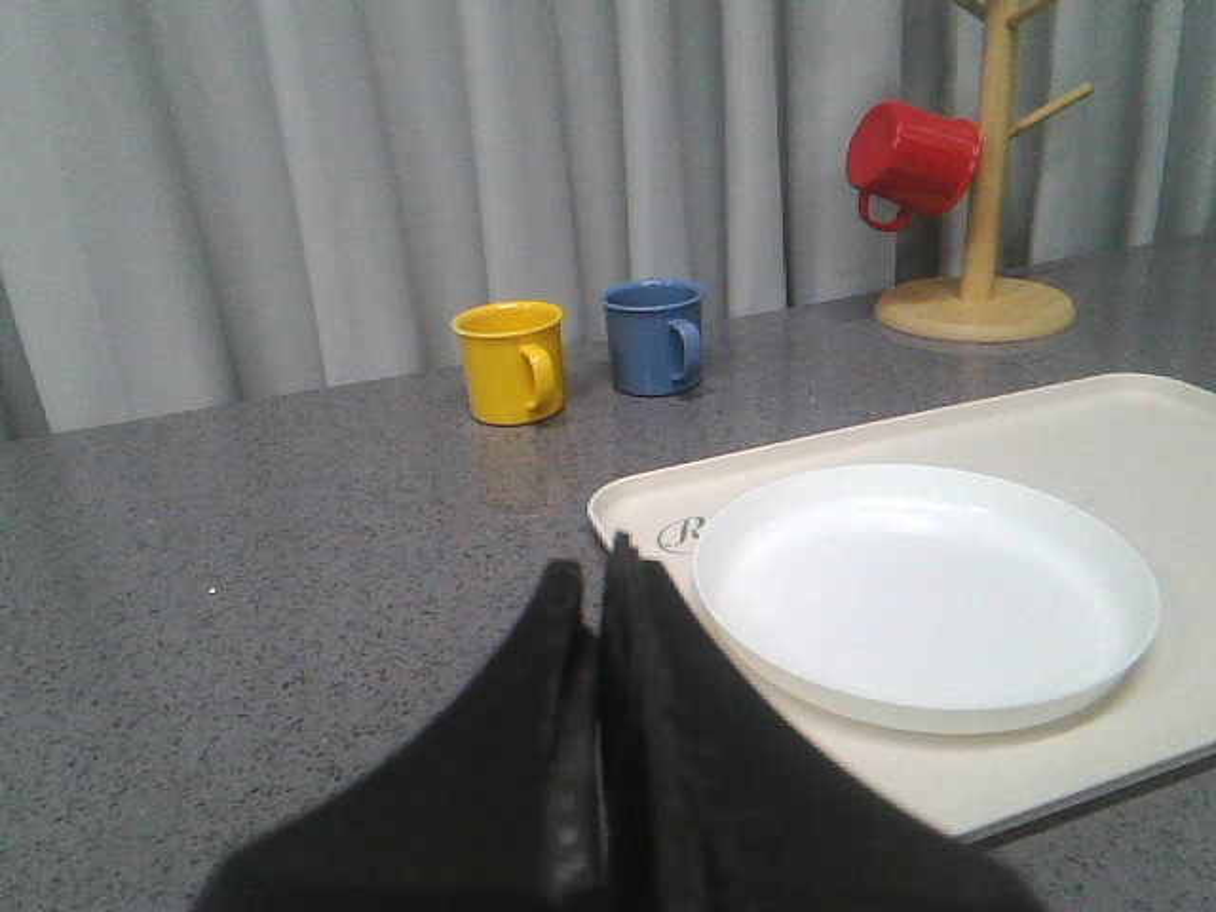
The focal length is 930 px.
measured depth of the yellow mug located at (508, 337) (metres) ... 0.60
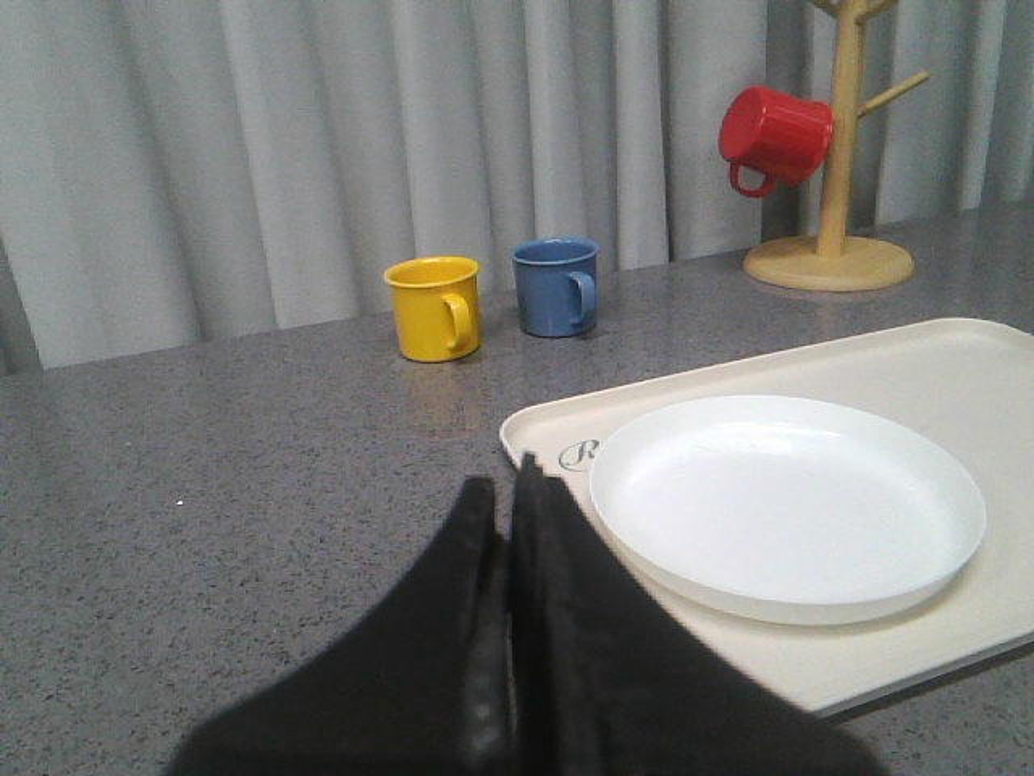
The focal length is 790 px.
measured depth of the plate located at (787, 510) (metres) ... 0.40
